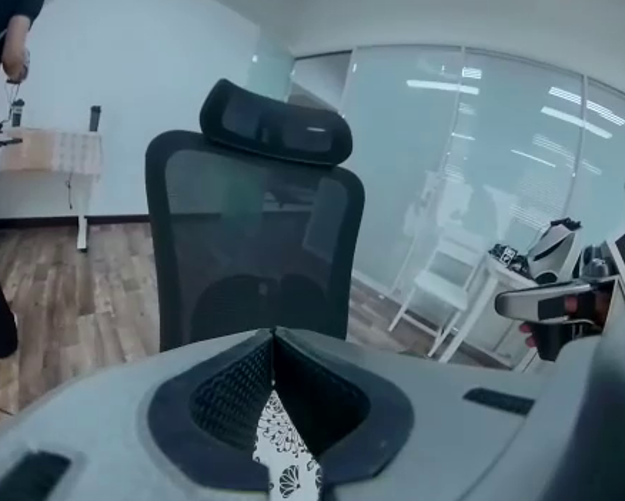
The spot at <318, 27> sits 186 centimeters from the camera.
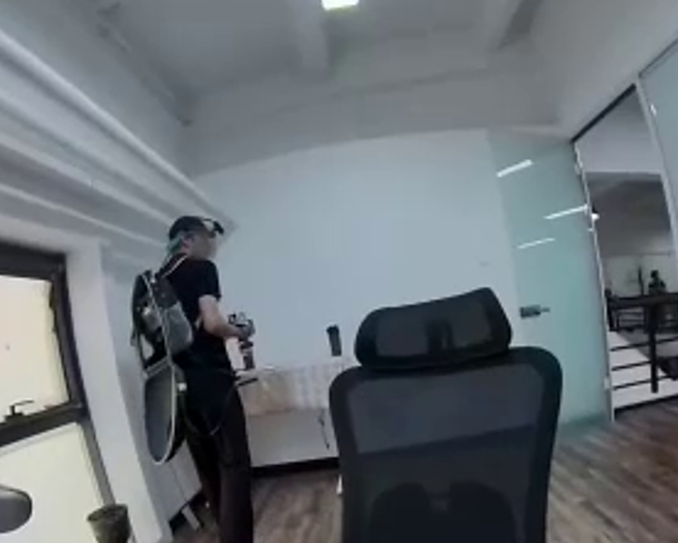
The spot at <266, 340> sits 265 centimeters from the camera.
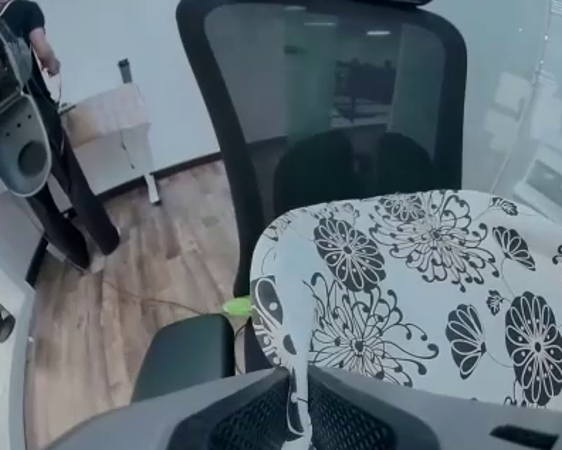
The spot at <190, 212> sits 146 centimeters from the camera.
